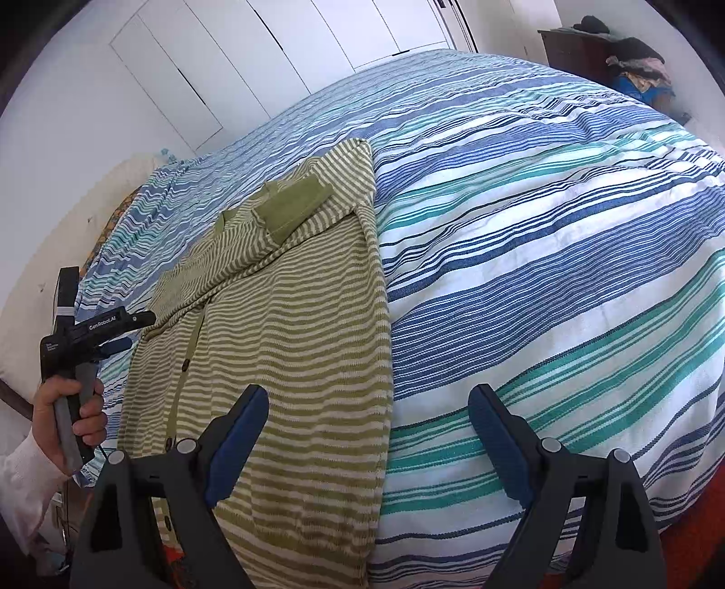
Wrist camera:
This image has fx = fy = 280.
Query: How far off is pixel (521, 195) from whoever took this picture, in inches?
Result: The depth is 6.9 in.
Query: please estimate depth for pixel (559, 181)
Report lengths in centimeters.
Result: Close to 16.4 cm.
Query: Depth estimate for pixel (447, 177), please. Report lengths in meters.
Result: About 0.231 m from the camera.
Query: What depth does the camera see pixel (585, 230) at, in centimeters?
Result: It's roughly 13.2 cm from the lens.
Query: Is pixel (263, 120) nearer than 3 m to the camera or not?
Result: yes
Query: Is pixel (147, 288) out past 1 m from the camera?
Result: no
